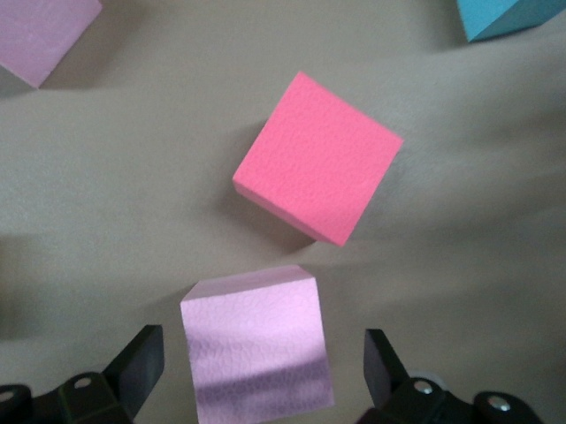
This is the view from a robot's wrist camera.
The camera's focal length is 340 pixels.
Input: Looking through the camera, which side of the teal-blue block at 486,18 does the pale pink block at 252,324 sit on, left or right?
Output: left
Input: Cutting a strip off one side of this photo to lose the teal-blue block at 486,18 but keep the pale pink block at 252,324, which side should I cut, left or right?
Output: right
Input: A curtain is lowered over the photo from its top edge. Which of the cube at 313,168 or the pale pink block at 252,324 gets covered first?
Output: the cube
